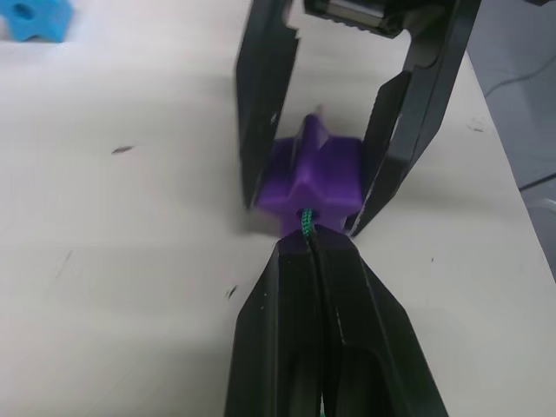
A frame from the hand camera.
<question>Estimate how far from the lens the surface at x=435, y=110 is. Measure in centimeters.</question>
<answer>9 cm</answer>
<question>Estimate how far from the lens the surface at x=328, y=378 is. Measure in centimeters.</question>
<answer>6 cm</answer>
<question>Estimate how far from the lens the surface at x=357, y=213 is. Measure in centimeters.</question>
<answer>10 cm</answer>
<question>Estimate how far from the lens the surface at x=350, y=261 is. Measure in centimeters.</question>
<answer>7 cm</answer>
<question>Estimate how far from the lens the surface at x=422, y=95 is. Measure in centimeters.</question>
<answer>9 cm</answer>
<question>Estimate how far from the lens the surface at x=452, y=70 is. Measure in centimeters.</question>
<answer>9 cm</answer>
